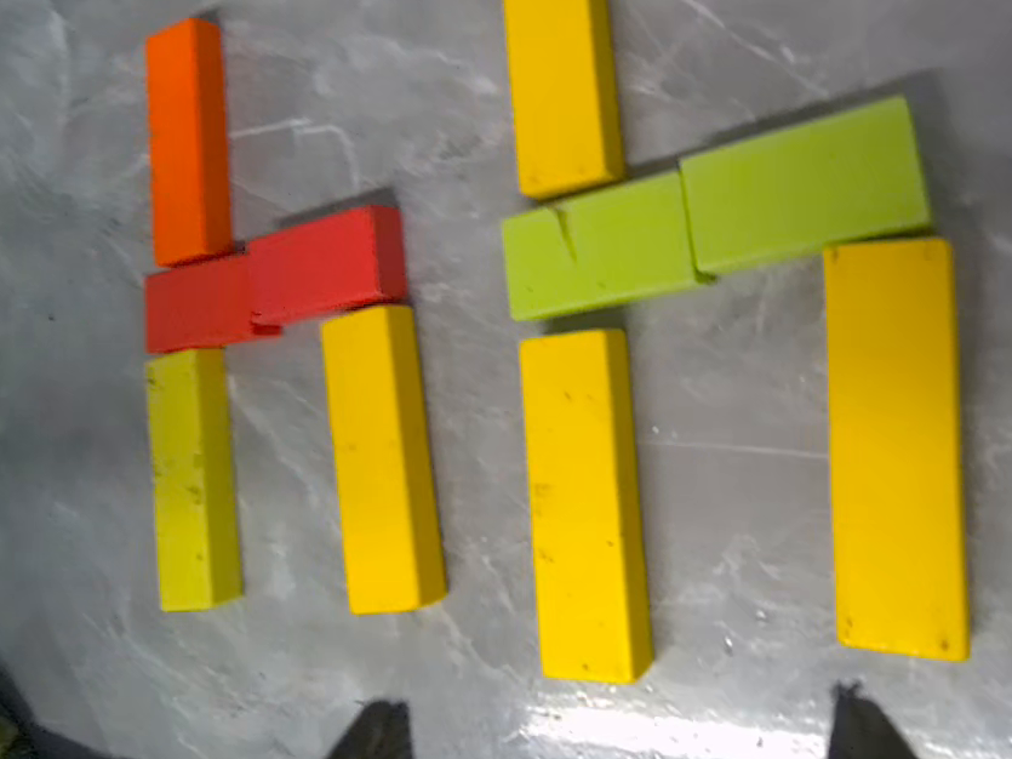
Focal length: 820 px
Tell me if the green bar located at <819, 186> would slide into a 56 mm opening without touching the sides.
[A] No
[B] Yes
B
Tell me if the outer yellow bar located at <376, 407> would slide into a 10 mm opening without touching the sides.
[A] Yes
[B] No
B
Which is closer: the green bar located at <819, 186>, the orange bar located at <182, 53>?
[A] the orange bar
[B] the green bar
B
